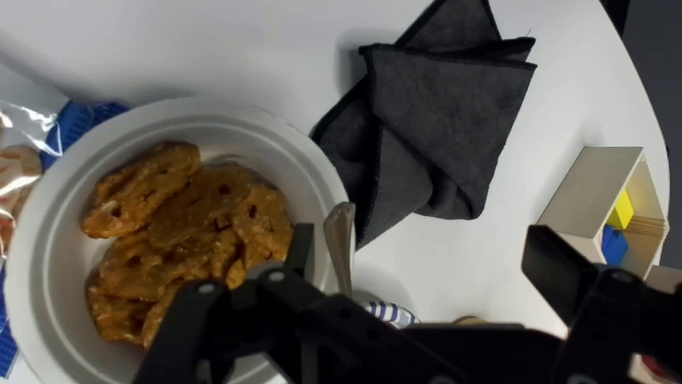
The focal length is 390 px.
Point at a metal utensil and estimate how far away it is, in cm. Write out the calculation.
Location: (339, 220)
Opposite edges: (338, 280), (339, 203)
Apparent size = sqrt((339 - 338)^2 + (280 - 203)^2) = 77 px
Actual size ≈ 4.1 cm
Distance from the camera = focal length * actual size / apparent size = 390 * 4.1 / 77 = 20.8 cm
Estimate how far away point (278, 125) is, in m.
0.19
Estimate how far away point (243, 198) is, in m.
0.20
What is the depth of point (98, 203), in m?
0.17
